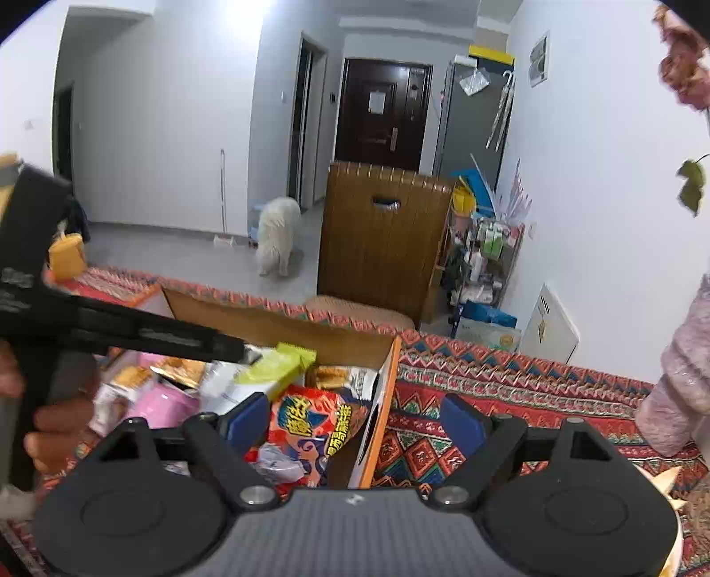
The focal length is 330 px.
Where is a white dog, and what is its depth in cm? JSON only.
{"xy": [279, 219], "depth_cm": 198.7}
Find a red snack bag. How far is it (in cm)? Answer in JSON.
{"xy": [311, 423], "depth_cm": 28.8}
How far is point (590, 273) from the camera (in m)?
0.84
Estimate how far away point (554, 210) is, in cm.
118.9
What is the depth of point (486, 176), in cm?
242.5
